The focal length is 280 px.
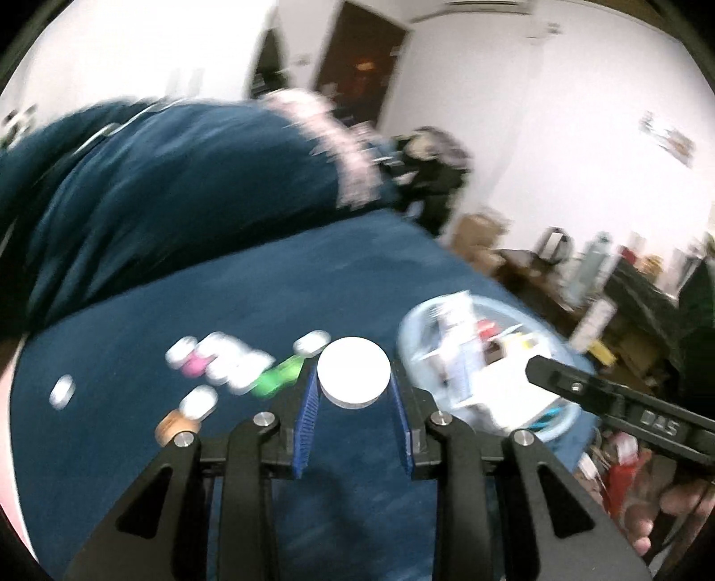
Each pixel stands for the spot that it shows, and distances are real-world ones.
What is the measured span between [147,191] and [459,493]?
48.8 cm

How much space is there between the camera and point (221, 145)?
402mm

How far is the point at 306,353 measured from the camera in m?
0.340

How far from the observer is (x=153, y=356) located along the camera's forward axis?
0.913 feet

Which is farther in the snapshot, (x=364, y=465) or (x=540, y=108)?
(x=540, y=108)

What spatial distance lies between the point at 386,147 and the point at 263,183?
55.0 cm

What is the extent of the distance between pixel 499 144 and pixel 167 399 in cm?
203.7

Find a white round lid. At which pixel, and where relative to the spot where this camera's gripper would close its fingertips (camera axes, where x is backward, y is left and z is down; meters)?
[354,371], offset (0.019, 0.001, -0.004)

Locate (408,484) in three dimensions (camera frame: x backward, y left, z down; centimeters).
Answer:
(-22.6, -5.2, 18.6)

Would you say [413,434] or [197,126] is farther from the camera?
[197,126]

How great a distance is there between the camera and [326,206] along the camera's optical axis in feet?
2.116

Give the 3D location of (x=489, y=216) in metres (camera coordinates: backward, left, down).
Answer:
(-1.657, -0.900, -0.555)

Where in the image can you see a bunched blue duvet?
(148, 192)

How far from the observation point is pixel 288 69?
1.514 m

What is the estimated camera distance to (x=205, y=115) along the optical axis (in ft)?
1.363

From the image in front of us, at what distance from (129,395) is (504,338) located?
43.9 cm

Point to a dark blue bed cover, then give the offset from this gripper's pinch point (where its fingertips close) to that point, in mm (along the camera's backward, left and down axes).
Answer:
(148,340), offset (-164, 285, 23)

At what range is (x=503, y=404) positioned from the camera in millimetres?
221

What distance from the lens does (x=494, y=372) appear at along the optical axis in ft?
0.801

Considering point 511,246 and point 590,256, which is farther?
point 511,246
